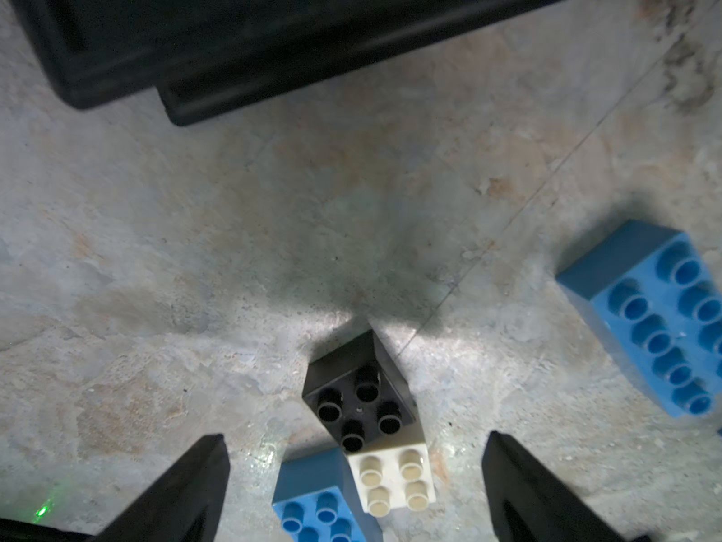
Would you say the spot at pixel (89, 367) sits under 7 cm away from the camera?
nope
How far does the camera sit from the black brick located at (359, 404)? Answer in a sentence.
From the viewpoint of this photo, the black brick located at (359, 404) is 11.0 cm away.
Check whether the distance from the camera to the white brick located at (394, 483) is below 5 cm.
nope
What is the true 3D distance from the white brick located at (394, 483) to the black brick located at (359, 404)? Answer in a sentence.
The vector from the white brick located at (394, 483) to the black brick located at (359, 404) has a length of 4.1 cm.
